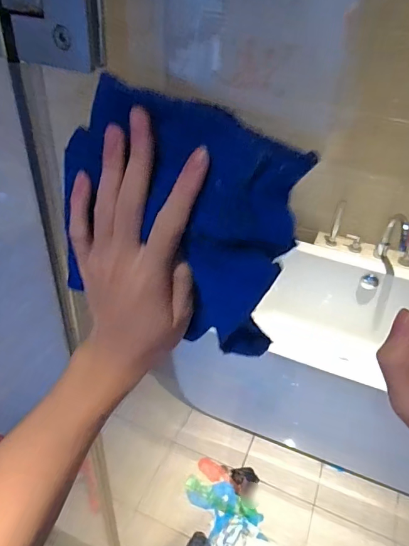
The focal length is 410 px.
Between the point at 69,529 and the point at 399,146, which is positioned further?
the point at 399,146

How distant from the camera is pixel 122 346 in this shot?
0.28 metres

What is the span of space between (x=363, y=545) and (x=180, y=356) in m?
0.96

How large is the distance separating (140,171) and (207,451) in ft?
5.20

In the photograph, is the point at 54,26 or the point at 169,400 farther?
the point at 169,400

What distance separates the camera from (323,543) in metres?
1.39

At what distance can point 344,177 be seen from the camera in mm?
1757

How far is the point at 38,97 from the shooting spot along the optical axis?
26.3 centimetres

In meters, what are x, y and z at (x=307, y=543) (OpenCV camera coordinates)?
(0.350, 0.919, 1.384)

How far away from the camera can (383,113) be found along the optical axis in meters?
1.63

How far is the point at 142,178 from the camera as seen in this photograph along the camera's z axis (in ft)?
0.78

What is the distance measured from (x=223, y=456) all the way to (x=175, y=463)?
7.62 inches

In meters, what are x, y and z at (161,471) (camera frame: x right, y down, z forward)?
(-0.161, 0.742, 1.528)

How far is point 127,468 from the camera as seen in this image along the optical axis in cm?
144.6

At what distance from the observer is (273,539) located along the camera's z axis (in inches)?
54.90

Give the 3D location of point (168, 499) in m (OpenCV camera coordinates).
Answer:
(-0.129, 0.806, 1.452)

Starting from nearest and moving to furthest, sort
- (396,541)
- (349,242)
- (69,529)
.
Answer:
(69,529)
(396,541)
(349,242)

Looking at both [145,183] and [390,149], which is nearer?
[145,183]

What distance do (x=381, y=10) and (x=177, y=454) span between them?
1.86m

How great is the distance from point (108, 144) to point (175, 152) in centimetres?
4.0

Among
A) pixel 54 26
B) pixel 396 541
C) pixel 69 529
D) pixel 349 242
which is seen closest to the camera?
pixel 54 26

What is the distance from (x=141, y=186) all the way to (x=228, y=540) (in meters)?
1.49

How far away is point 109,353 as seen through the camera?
28.5 centimetres
